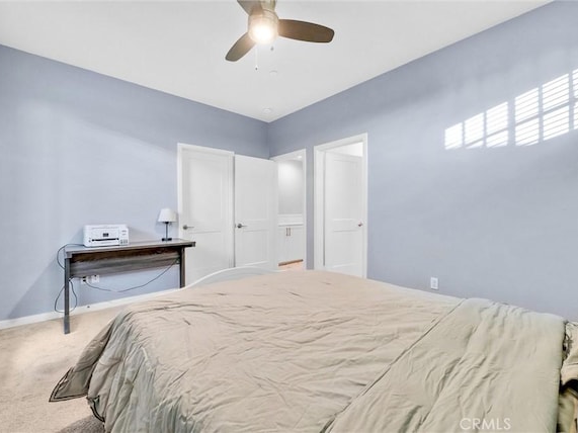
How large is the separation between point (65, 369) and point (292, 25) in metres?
2.89

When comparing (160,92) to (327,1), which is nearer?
(327,1)

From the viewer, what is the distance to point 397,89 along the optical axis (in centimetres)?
305

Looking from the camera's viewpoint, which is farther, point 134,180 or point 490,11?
point 134,180

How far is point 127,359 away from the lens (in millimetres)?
1115

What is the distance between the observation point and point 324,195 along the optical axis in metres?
4.07

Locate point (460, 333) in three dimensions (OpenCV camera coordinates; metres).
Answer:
(0.66, 0.45, 1.06)

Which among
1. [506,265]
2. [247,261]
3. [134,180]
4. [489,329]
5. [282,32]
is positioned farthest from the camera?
[247,261]

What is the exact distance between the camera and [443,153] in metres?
2.69

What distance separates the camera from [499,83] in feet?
7.70

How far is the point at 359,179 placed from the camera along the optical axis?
4.55 meters

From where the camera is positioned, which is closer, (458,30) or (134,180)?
(458,30)

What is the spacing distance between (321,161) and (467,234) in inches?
84.8

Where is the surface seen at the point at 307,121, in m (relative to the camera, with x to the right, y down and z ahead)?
(0.28, -1.43, 4.16)

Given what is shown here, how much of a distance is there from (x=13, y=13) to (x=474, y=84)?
3966 millimetres

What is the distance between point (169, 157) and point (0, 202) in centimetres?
169

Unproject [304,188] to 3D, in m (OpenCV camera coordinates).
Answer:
(0.23, -0.43, 4.20)

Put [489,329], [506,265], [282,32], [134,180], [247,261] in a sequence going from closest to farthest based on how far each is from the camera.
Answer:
[489,329] < [282,32] < [506,265] < [134,180] < [247,261]

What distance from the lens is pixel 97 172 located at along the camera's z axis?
320cm

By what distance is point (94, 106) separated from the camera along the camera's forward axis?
318cm

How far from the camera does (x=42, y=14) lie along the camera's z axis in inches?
89.9

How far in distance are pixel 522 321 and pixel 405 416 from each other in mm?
873

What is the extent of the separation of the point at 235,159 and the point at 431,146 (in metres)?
2.74
